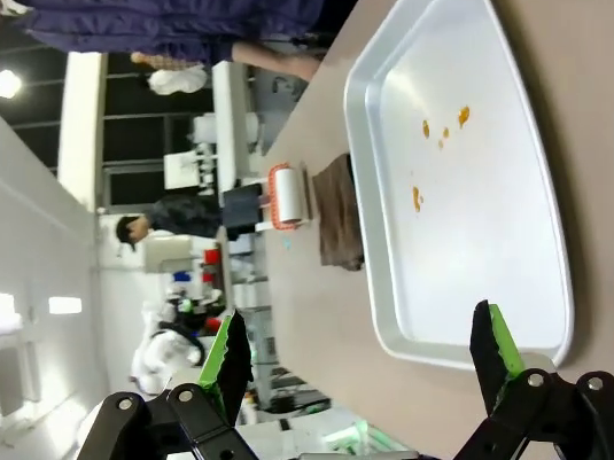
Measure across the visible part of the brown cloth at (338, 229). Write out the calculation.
Actual span ≈ 16.2 cm
Opposite edges: (330, 164), (343, 267)
Apparent span = √((343 − 330)² + (267 − 164)²) = 104 px
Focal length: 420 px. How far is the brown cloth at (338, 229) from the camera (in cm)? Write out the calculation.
Depth = focal length × actual span / apparent span = 420 × 16.2 / 104 = 65.4 cm
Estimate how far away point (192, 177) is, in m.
5.097
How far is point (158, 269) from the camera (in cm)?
514.9
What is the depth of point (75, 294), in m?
4.163
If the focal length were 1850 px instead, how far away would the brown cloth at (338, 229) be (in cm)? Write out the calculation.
Depth = focal length × actual span / apparent span = 1850 × 16.2 / 104 = 288.2 cm
